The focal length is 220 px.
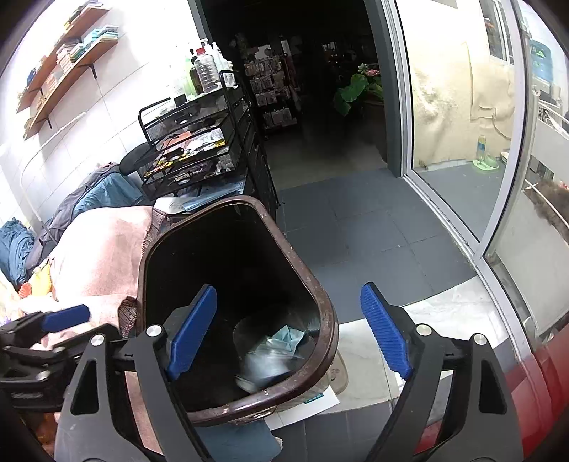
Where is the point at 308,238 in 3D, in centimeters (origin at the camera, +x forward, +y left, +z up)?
(116.9, -10.5, -4.5)

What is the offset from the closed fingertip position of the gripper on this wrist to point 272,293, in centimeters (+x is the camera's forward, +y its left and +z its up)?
(34.1, 3.7, -10.3)

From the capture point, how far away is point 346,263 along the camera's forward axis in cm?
98.2

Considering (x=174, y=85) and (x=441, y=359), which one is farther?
(x=174, y=85)

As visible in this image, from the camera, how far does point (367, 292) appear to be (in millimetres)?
108

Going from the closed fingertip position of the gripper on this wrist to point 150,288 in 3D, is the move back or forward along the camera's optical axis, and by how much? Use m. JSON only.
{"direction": "forward", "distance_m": 0.124}

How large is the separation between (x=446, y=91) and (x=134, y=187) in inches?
82.11

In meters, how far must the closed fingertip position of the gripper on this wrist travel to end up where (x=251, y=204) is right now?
0.211

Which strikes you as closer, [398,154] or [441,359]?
[441,359]

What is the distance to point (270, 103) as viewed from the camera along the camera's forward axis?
8.839 ft

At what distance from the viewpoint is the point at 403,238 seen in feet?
3.246

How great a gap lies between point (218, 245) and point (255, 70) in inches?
116.90

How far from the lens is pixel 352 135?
7.137ft

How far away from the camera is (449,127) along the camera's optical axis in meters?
1.070

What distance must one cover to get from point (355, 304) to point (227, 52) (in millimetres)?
3401

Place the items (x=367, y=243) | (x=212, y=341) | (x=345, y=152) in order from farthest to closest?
(x=345, y=152)
(x=367, y=243)
(x=212, y=341)

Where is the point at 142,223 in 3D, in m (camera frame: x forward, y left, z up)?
(0.377, 0.300, 0.013)

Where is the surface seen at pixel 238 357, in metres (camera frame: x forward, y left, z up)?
(0.412, 0.111, -0.280)

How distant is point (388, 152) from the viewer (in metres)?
1.380

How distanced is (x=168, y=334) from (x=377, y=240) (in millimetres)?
1077

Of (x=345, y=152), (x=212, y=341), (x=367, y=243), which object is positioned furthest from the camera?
(x=345, y=152)

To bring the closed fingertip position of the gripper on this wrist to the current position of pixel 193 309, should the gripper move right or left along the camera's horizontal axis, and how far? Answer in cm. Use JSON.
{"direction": "left", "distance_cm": 4.4}

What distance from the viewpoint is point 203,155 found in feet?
1.879

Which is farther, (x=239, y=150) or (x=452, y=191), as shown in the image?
(x=452, y=191)

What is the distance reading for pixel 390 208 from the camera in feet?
3.848

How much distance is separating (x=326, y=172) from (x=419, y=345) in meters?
1.694

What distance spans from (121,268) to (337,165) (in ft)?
5.600
